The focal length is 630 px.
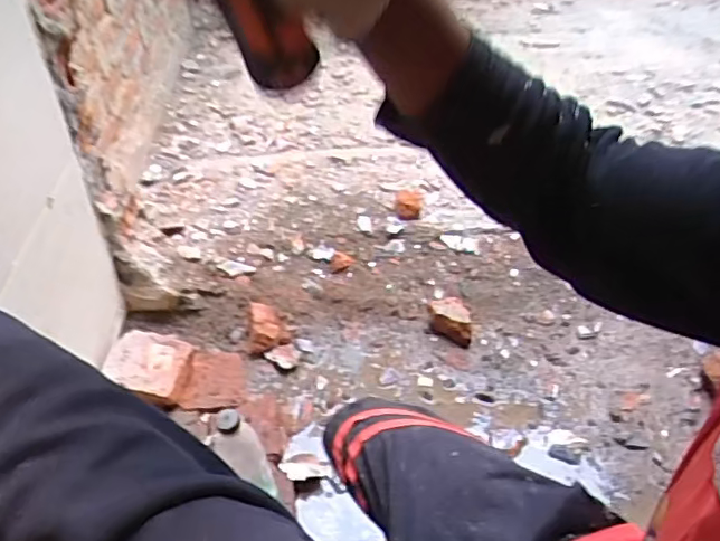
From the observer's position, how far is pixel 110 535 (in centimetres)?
21.9

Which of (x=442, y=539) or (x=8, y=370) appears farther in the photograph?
(x=442, y=539)

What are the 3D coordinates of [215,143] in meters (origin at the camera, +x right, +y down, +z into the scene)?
(-0.371, -0.325, 1.623)

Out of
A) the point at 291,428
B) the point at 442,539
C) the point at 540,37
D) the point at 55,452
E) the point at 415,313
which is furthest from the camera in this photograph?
the point at 540,37

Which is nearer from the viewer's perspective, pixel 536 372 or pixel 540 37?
pixel 536 372

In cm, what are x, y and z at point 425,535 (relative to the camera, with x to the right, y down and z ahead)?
(6.4, 26.0, 62.1)

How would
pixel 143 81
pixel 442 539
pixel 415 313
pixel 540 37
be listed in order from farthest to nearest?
pixel 540 37
pixel 143 81
pixel 415 313
pixel 442 539

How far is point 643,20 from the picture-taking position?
2164 mm

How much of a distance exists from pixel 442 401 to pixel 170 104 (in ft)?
3.936

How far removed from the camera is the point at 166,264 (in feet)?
3.814

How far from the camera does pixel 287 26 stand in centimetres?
30.5

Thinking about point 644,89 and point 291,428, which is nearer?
point 291,428

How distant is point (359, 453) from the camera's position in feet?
2.345

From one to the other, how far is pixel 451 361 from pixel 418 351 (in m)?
0.059

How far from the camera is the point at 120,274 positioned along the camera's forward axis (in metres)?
1.091

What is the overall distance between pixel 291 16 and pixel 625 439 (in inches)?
34.99

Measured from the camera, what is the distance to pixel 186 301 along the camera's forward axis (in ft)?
3.782

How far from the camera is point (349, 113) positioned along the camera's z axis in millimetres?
1721

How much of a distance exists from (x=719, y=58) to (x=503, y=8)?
2.498 ft

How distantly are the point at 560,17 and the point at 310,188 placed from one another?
1.322 metres

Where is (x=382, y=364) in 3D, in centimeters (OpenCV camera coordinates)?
(4.0, 16.5, 110.6)

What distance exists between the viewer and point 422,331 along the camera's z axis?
3.772ft

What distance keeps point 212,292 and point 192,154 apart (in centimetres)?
53.9
